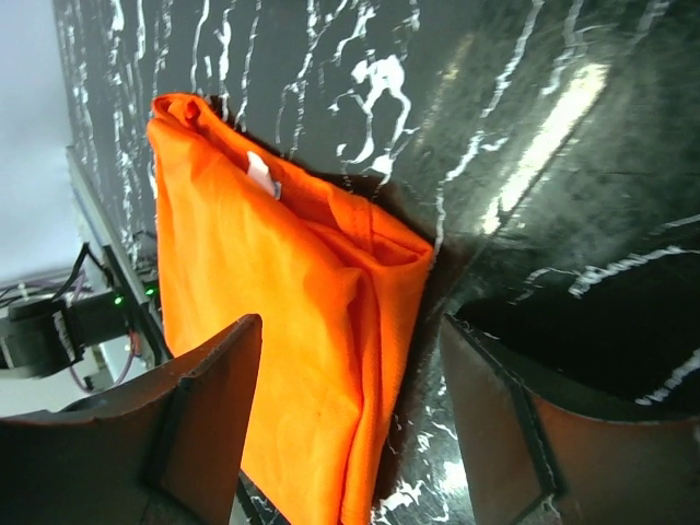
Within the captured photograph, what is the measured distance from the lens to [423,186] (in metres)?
0.145

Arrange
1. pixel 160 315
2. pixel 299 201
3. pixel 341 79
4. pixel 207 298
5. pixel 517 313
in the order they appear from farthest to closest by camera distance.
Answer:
pixel 160 315
pixel 207 298
pixel 299 201
pixel 341 79
pixel 517 313

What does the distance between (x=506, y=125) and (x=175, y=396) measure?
0.106m

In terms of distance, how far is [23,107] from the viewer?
600 mm

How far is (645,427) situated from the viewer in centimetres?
4.5

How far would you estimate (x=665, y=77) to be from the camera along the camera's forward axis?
8.9cm

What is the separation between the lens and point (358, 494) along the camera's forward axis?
197 mm

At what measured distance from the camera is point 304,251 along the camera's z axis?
160 millimetres

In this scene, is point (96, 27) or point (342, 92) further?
point (96, 27)

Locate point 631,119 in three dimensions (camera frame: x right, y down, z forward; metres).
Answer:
(0.062, -0.033, 0.095)

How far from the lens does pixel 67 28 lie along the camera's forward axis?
1.567 feet

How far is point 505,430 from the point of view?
8.7 centimetres

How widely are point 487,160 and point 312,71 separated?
90 millimetres

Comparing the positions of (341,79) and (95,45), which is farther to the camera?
(95,45)

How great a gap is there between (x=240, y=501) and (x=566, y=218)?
17.29 inches

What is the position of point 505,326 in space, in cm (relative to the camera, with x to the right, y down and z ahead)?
(4.8, 1.9, 13.5)

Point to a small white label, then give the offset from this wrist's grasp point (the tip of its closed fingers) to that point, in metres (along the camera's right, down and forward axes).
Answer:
[260,175], offset (-0.043, -0.063, 0.054)
